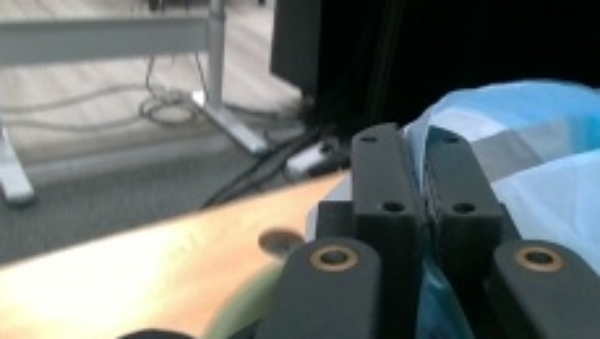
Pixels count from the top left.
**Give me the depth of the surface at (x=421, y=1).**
157.2 cm

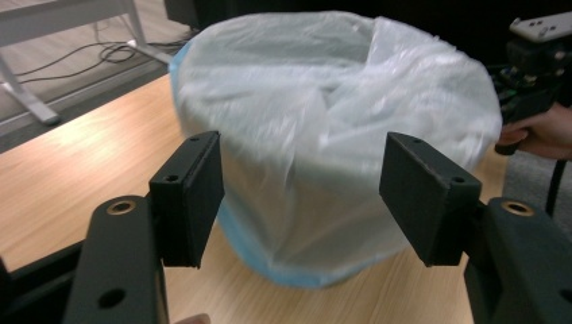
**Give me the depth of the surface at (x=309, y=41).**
25.7 cm

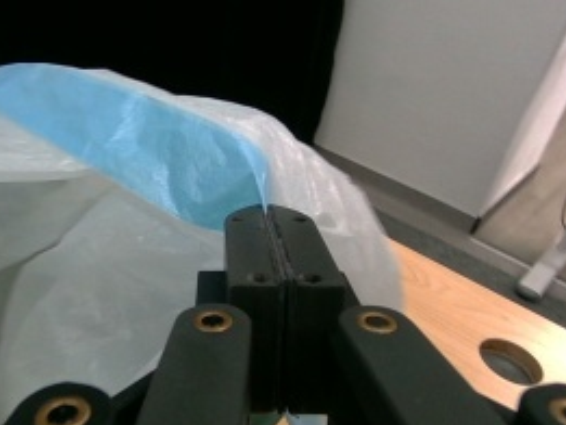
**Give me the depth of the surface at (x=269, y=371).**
8.1 cm

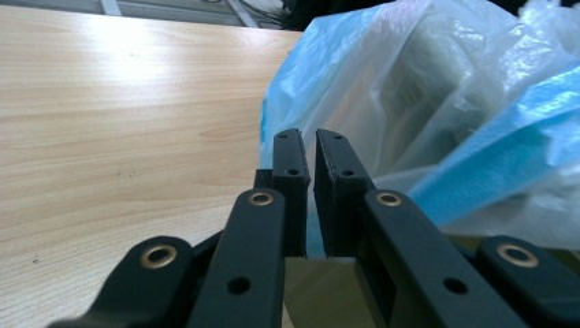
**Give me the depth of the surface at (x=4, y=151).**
21.7 cm

